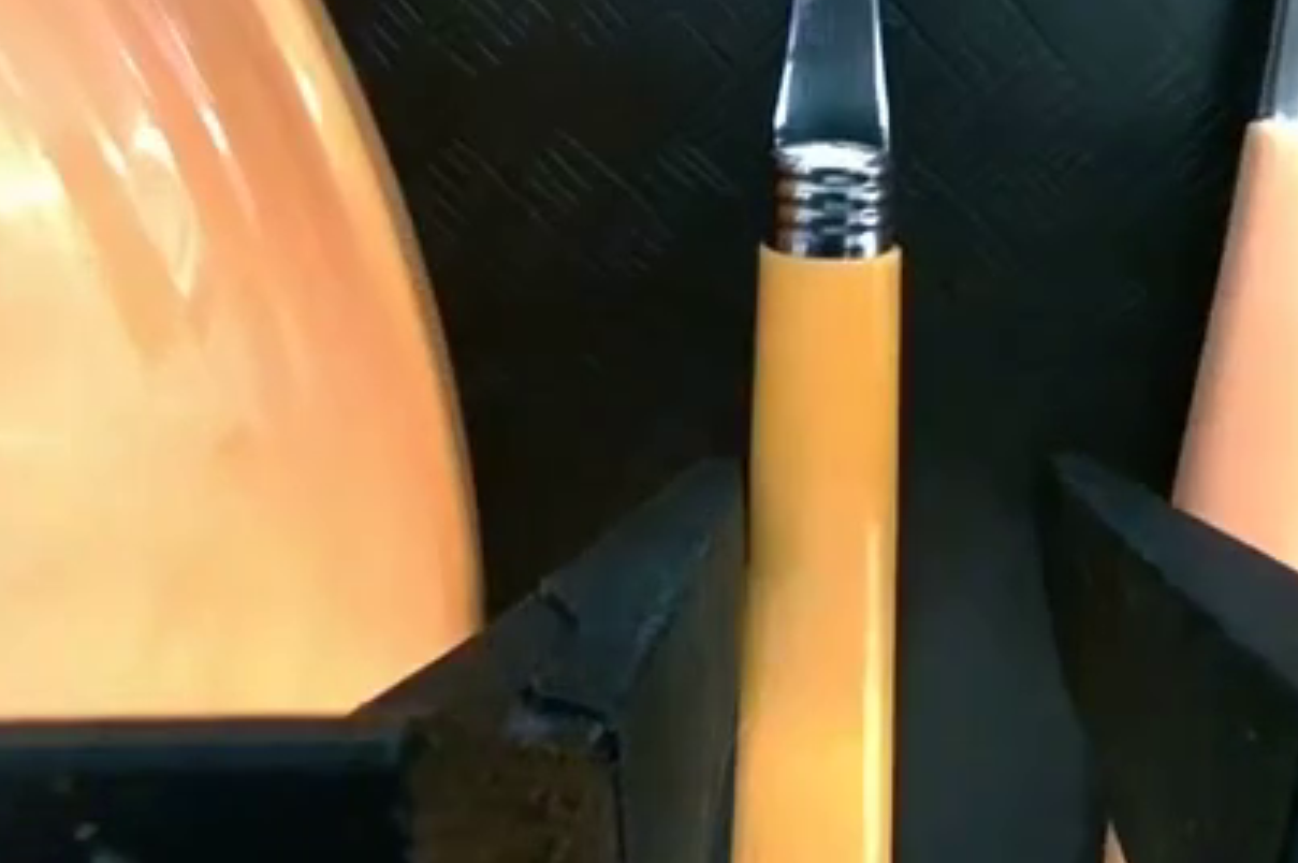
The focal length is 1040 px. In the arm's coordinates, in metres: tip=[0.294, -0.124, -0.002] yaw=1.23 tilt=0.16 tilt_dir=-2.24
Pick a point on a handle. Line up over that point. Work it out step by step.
Handle: at (826, 545)
Where the gripper would land: (908, 492)
Error right in the image ~ -0.007 m
Error up in the image ~ -0.004 m
Image right, in the arm's axes = (cos(yaw), sin(yaw)) = (cos(1.23), sin(1.23)) = (0.334, 0.942)
Image up, in the arm's axes = (-sin(yaw), cos(yaw)) = (-0.942, 0.334)
Move = error right * image right + error up * image up = -0.007 * (0.334, 0.942) + (-0.004) * (-0.942, 0.334) = (0.001, -0.008) m
New position = tip + move = (0.294, -0.124) + (0.001, -0.008) = (0.295, -0.132) m
Length of the move = sqrt(0.001**2 + (-0.008)**2) = 0.008 m
Lined up before the move (within 0.02 m)? 0.008 < 0.02, so yes
